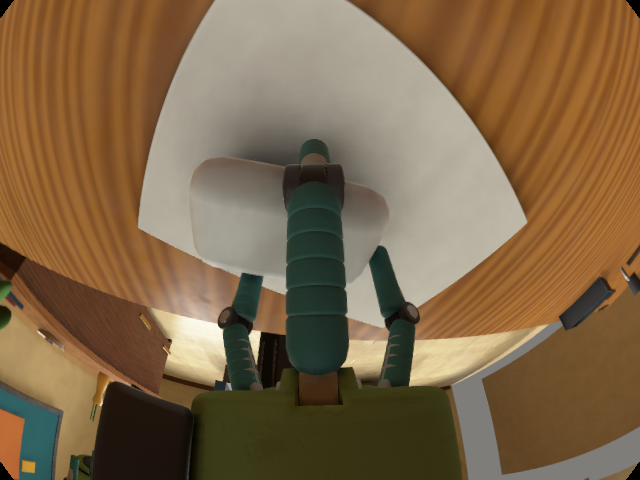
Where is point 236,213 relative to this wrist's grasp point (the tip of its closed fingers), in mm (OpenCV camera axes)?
(-33, -8, -38)

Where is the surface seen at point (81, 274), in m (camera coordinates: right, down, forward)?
(-0.354, 0.051, 0.216)

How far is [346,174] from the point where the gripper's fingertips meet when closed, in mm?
40

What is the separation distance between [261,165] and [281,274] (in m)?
0.057

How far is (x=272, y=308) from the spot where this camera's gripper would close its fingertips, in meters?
0.149

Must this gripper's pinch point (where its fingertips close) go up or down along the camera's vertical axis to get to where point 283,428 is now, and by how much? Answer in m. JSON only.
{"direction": "down", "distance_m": 0.036}

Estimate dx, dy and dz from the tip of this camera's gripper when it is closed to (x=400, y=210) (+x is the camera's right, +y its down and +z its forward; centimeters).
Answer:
(5.8, -1.7, 2.2)

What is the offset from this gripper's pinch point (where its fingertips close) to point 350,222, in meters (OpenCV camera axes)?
(0.015, -0.004, -0.032)

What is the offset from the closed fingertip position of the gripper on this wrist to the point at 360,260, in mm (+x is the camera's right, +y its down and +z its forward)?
(23, 14, -16)

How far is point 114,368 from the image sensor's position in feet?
3.805

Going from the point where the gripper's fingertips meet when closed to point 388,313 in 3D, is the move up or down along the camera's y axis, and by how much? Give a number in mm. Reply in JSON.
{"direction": "down", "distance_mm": 43}

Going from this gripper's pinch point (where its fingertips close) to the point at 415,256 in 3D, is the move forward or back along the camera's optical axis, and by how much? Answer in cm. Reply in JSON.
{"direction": "forward", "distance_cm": 5.4}

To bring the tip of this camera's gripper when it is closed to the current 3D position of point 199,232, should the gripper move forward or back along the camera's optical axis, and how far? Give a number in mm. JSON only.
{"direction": "back", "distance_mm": 30}

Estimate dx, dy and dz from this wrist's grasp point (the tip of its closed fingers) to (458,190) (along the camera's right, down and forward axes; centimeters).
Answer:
(10.0, -3.1, 1.1)

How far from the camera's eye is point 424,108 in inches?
4.24

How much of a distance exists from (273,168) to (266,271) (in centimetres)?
5.3

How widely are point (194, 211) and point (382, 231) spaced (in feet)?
0.288

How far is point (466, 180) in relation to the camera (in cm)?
13.8

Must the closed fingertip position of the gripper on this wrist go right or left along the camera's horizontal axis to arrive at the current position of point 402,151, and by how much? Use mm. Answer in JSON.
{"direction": "right", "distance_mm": 51}

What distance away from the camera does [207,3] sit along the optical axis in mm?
68
